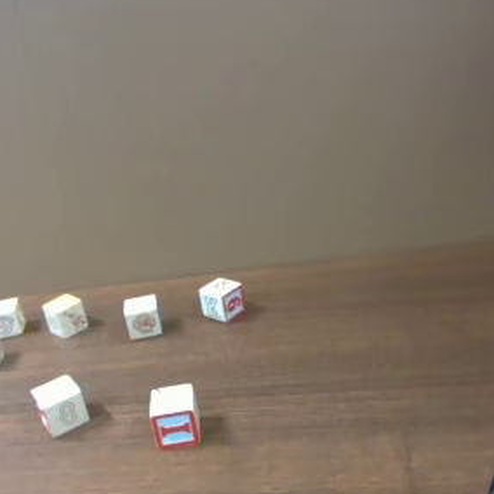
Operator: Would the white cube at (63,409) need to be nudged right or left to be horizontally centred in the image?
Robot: right
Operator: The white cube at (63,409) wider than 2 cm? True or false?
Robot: True.
